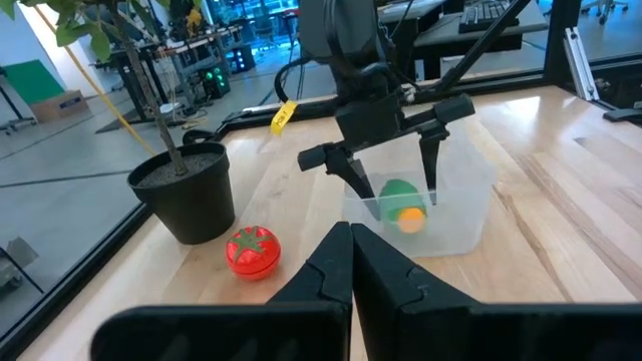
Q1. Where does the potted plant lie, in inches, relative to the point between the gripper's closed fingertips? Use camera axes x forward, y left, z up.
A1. (9.5, 6.6, 0.8)

